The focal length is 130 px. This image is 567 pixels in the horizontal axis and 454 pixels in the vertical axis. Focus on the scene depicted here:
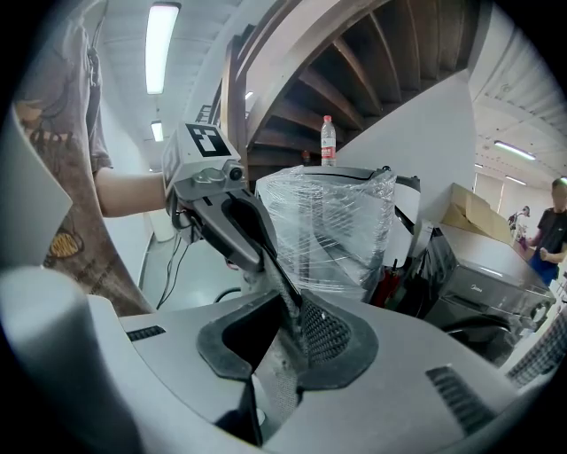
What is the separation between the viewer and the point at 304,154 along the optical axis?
1.221 metres

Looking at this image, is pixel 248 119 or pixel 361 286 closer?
pixel 361 286

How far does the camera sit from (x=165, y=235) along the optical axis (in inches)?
89.90

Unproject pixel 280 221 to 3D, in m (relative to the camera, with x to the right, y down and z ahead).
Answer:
(-0.039, -0.020, 0.630)

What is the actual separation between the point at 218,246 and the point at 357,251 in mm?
490

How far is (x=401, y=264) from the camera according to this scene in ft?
3.281

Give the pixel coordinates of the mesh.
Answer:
(320, 331)

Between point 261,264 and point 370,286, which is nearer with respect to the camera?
point 261,264

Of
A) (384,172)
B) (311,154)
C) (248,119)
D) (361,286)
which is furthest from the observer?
(311,154)

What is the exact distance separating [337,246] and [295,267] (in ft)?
0.823

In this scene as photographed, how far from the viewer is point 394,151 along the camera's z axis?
3.804 feet

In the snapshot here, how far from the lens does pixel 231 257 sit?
0.442 ft

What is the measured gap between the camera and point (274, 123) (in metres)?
0.880

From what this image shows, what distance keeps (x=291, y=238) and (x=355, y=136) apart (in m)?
1.598

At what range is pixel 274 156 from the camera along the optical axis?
1.261m

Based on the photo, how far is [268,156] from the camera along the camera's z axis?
122.0 cm

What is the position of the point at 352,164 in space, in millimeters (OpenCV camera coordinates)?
(818, -788, 1555)

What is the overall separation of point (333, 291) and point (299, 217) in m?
0.365
